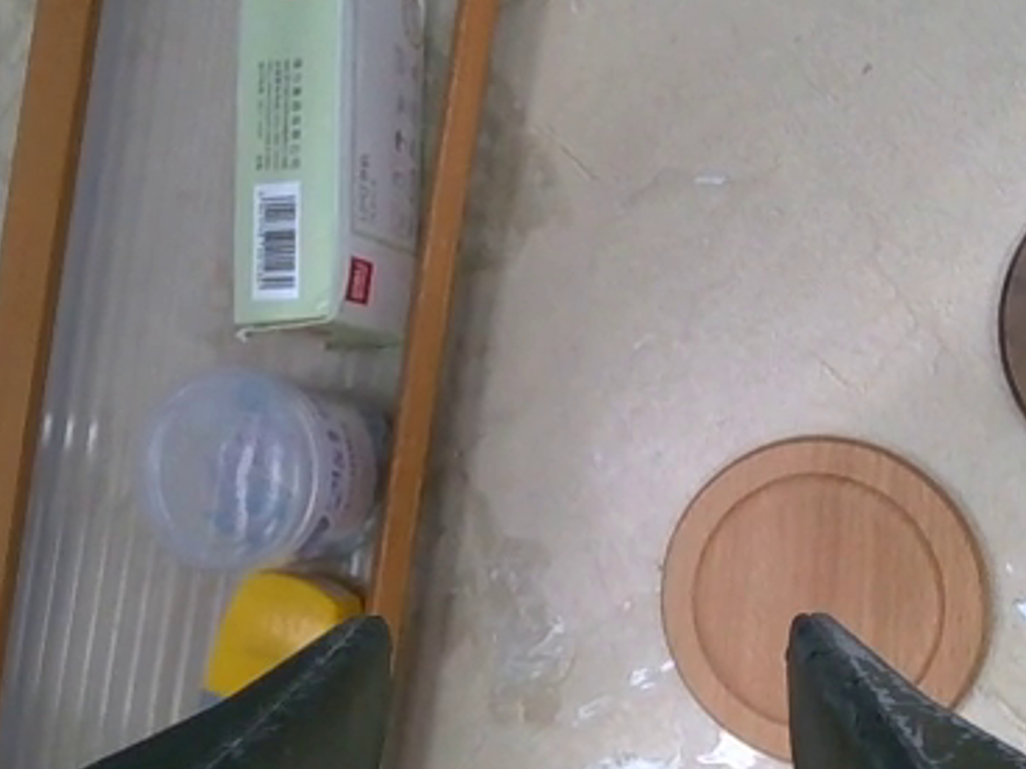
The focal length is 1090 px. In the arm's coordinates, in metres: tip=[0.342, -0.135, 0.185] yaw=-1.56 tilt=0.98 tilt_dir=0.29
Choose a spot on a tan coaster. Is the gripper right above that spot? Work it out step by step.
Tan coaster: pixel (821, 522)
Going straight down, the gripper lands at: (831, 597)
Gap right in the picture ≈ -0.003 m
Gap up in the picture ≈ 0.021 m
Picture right, in the arm's axes = (cos(yaw), sin(yaw)) = (cos(-1.56), sin(-1.56)) = (0.011, -1.000)
Picture up, in the arm's axes = (-sin(yaw), cos(yaw)) = (1.000, 0.011)
Move = gap right × picture right + gap up × picture up = -0.003 × (0.011, -1.000) + 0.021 × (1.000, 0.011) = (0.021, 0.003) m
Target = tip + move = (0.342, -0.135) + (0.021, 0.003) = (0.363, -0.132) m
Length of the move = √(0.021² + 0.003²) = 0.021 m
Lined up (within 0.02 m)? 0.021 ≥ 0.02, so no
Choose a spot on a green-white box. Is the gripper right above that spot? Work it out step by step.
Green-white box: pixel (333, 20)
Going straight down, the gripper lands at: (831, 597)
Gap right in the picture ≈ -0.122 m
Gap up in the picture ≈ 0.157 m
Picture right, in the arm's axes = (cos(yaw), sin(yaw)) = (cos(-1.56), sin(-1.56)) = (0.011, -1.000)
Picture up, in the arm's axes = (-sin(yaw), cos(yaw)) = (1.000, 0.011)
Move = gap right × picture right + gap up × picture up = -0.122 × (0.011, -1.000) + 0.157 × (1.000, 0.011) = (0.156, 0.124) m
Target = tip + move = (0.342, -0.135) + (0.156, 0.124) = (0.498, -0.011) m
Length of the move = √(0.156² + 0.124²) = 0.199 m
Lined up (within 0.02 m)? 0.199 ≥ 0.02, so no
